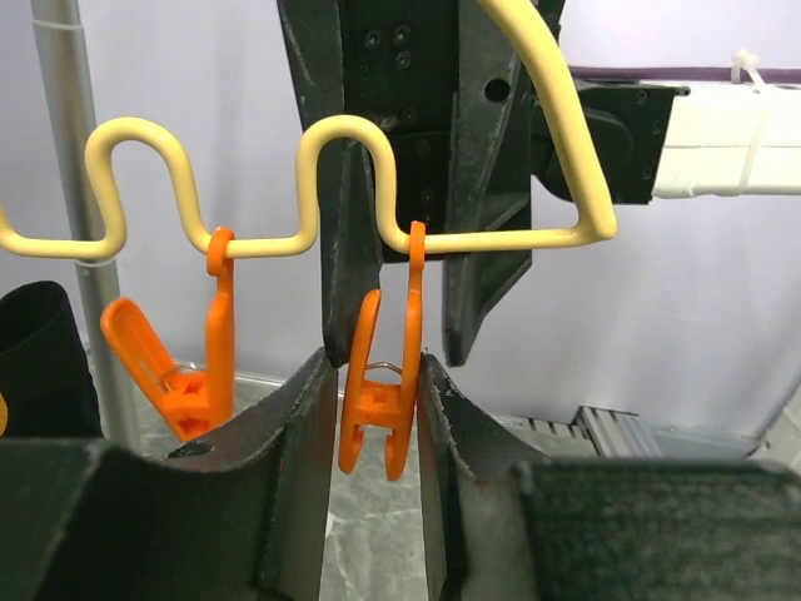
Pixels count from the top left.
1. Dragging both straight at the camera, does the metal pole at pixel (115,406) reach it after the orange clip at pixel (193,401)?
yes
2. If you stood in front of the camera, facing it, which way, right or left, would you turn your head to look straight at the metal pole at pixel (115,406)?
right
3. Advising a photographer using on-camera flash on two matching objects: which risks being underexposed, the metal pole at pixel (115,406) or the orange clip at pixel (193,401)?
the metal pole
